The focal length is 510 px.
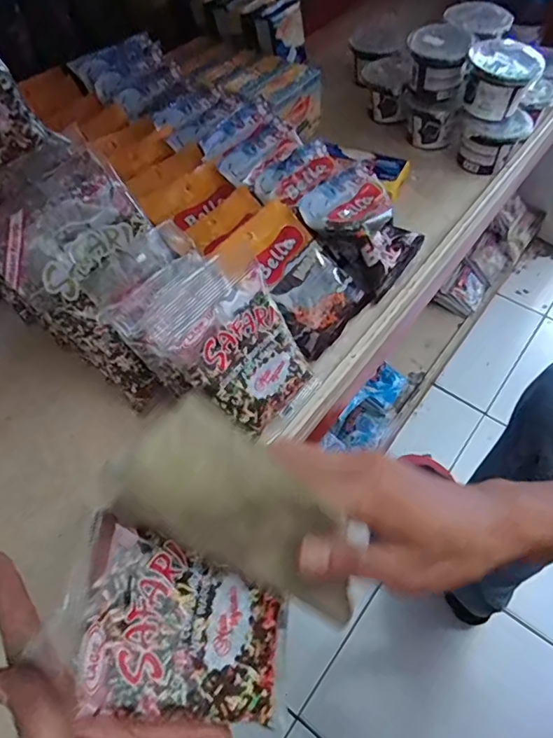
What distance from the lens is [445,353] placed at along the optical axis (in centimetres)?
92.8

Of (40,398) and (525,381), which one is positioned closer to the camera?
(40,398)

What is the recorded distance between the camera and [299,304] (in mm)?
413

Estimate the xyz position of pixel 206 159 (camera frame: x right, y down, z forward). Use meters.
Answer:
(-0.065, -0.195, 0.472)

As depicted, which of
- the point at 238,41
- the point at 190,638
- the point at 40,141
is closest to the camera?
the point at 190,638

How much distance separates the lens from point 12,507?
0.360 metres

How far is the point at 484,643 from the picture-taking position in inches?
31.07

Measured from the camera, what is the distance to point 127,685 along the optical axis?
23.9 cm

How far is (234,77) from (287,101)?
73 mm

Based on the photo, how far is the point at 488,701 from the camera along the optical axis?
0.769m

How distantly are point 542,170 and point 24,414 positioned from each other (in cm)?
118.2

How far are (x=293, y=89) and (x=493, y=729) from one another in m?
0.911

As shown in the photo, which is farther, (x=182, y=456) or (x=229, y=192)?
(x=229, y=192)

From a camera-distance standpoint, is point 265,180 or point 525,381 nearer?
point 265,180

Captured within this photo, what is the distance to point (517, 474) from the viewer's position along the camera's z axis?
46.9 cm

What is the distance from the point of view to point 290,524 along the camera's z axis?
0.230m

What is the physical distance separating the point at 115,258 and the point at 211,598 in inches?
9.91

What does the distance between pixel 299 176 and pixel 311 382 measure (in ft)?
0.667

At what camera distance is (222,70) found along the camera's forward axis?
1.835 ft

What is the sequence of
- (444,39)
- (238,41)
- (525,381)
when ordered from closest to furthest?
(444,39), (238,41), (525,381)

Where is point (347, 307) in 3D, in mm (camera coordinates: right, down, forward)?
(62, -53, 441)

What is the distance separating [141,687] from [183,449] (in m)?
0.118

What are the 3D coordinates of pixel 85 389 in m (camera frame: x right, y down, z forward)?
(-0.155, 0.017, 0.412)
